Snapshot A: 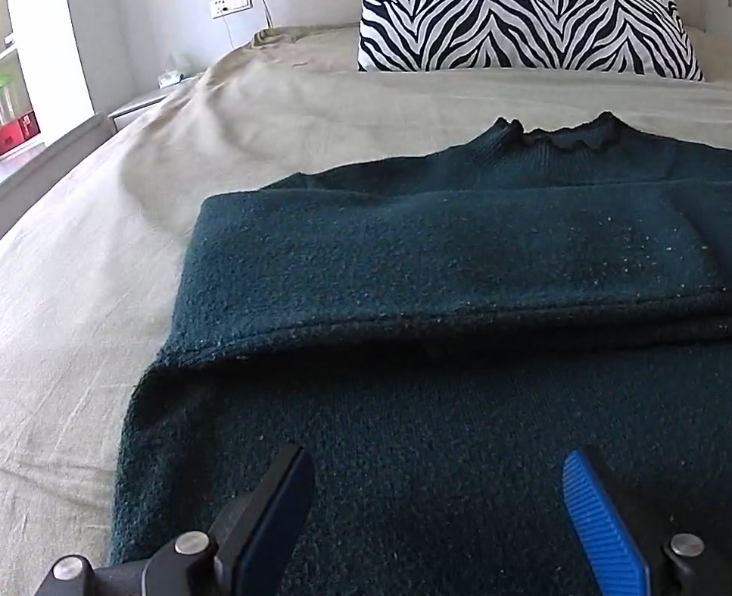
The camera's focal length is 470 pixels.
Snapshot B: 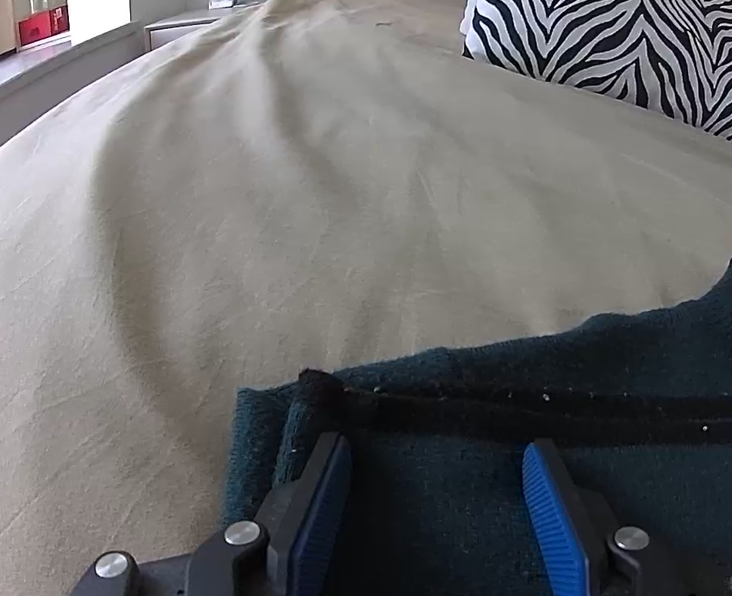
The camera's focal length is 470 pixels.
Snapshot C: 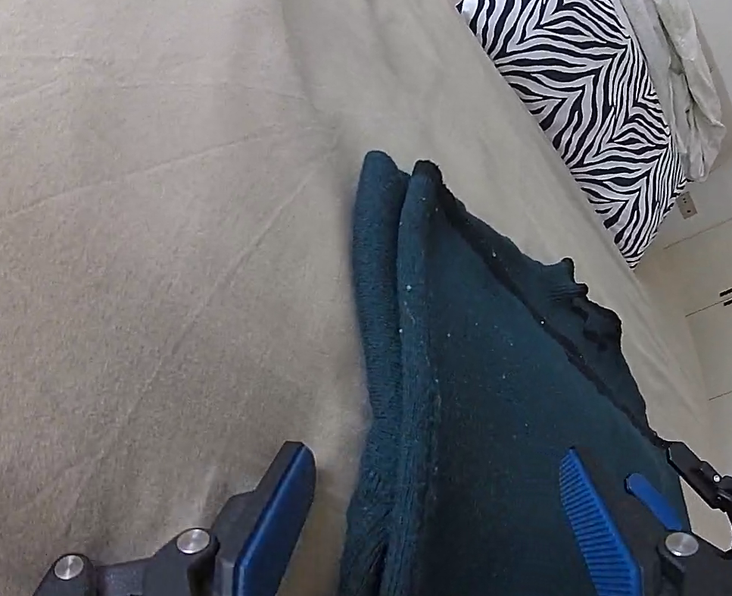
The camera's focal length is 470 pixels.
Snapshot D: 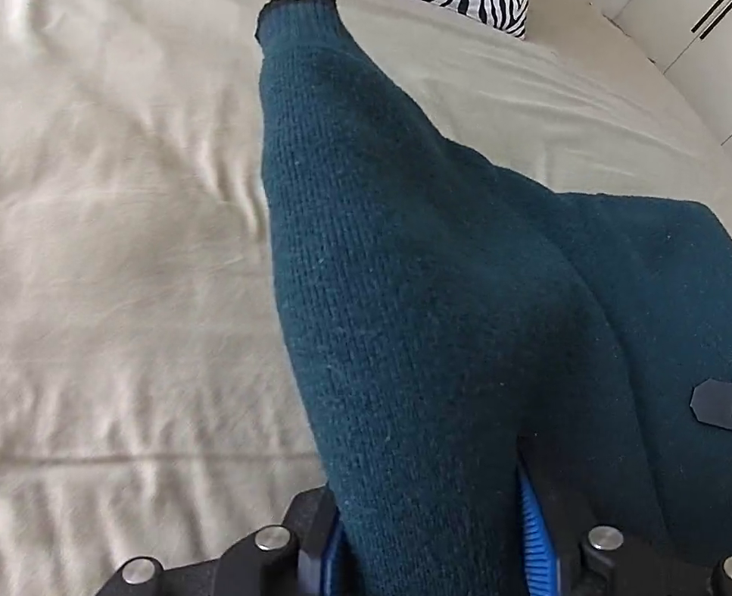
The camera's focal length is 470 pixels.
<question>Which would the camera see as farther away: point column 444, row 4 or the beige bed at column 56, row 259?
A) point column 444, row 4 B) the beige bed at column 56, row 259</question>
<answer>A</answer>
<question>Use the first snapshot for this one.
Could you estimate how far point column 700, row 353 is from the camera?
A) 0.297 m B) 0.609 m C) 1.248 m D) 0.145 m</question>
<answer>D</answer>
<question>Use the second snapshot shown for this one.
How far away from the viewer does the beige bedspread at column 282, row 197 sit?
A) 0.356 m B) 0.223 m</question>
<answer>B</answer>
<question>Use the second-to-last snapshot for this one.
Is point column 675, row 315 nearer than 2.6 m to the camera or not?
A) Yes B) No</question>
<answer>A</answer>
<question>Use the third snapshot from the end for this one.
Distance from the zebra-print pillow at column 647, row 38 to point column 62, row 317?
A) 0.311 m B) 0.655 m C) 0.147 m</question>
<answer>B</answer>
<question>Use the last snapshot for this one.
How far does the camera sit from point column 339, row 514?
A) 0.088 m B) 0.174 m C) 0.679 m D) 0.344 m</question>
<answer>A</answer>
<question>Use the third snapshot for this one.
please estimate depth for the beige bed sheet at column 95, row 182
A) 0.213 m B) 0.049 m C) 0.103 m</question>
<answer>C</answer>
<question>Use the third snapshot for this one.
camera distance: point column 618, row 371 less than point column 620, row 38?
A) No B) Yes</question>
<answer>B</answer>
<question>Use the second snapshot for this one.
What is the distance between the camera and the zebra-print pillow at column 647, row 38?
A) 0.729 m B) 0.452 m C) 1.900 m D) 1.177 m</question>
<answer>B</answer>
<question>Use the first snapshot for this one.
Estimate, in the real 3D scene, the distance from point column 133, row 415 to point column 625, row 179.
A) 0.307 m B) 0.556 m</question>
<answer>A</answer>
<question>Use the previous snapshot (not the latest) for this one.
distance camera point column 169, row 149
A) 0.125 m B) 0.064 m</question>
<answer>A</answer>
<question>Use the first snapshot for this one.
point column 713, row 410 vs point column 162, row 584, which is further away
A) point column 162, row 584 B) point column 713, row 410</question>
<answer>B</answer>
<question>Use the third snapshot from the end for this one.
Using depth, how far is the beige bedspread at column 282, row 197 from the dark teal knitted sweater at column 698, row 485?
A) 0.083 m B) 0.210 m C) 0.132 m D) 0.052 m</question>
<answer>B</answer>
